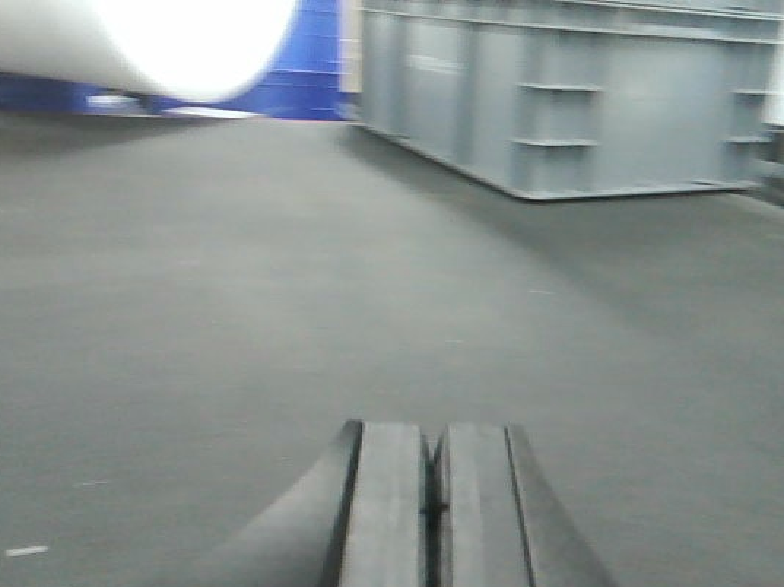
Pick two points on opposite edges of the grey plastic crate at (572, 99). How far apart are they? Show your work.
Physical size ≈ 59.3 cm
Edge pixels: (362, 99), (764, 99)
Size in the image = 764 - 362 = 402 px
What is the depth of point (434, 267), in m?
0.641
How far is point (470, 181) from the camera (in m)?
0.955
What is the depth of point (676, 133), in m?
0.936
